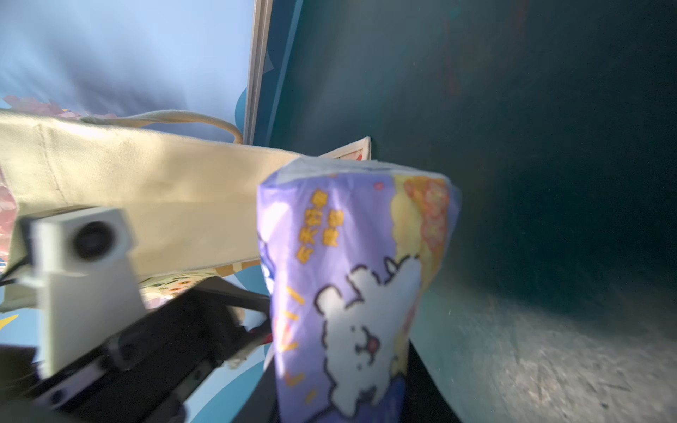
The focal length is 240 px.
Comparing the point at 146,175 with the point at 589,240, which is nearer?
the point at 589,240

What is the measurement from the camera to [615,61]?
10.0 centimetres

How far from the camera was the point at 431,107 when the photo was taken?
0.189 meters

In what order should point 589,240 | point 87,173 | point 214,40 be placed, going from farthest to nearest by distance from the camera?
point 214,40, point 87,173, point 589,240

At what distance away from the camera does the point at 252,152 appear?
215mm

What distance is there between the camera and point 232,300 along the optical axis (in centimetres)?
18.0

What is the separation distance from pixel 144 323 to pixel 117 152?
0.118 m

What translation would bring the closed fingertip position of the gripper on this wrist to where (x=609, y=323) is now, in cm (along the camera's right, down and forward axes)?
(11.6, -0.2, 1.0)

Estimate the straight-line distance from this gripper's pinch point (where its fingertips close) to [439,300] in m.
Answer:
0.122

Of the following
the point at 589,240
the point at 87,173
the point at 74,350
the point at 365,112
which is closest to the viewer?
the point at 589,240

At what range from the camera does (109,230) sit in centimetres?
14.1

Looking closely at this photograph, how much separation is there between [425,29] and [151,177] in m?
0.248

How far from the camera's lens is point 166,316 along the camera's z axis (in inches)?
6.46

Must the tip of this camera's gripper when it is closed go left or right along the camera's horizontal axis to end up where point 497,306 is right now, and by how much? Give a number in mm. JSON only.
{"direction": "right", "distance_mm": 95}

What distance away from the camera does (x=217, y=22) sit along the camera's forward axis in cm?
49.8

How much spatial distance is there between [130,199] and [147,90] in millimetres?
588

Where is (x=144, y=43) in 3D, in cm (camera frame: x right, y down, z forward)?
(-41.3, -32.2, 50.7)

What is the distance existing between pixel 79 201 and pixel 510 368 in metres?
0.321

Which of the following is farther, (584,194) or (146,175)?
(146,175)

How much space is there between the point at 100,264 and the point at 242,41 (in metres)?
0.564

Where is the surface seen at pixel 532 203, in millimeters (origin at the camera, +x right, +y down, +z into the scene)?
(107, -1, 130)

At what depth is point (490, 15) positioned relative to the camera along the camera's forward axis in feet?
0.480

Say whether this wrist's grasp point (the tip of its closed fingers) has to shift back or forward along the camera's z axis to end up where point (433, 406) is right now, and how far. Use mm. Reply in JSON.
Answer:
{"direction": "back", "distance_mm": 30}

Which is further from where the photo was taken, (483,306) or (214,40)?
(214,40)

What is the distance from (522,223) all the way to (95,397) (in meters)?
0.244

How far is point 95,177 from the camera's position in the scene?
0.182 metres

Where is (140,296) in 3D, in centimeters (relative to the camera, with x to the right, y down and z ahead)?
(-13.1, 5.7, 15.8)
